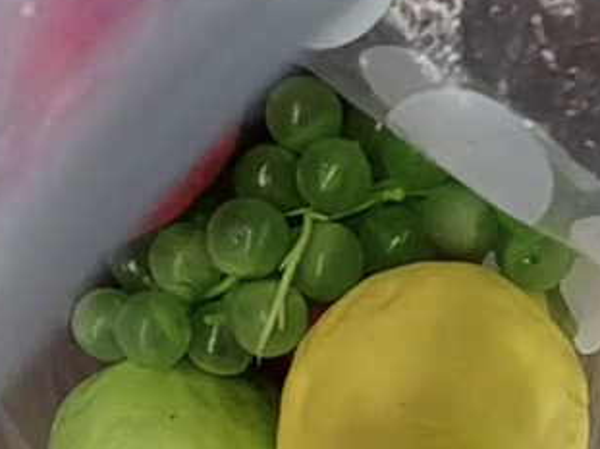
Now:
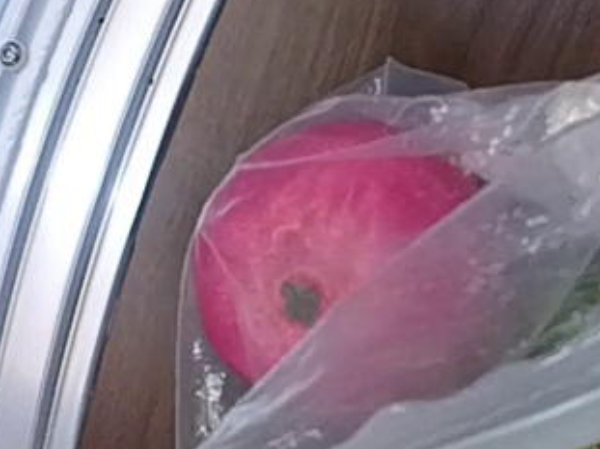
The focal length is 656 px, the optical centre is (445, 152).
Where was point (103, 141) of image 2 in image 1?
out of view
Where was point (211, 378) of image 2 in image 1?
hidden
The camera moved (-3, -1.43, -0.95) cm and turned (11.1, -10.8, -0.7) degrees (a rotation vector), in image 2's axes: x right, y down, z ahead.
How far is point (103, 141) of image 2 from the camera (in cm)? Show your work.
Match in image 1: out of view, so can't triangulate
Estimated depth ≈ 22.7 cm
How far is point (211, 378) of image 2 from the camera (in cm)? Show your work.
Match in image 1: hidden, so can't triangulate
Estimated depth ≈ 22.8 cm
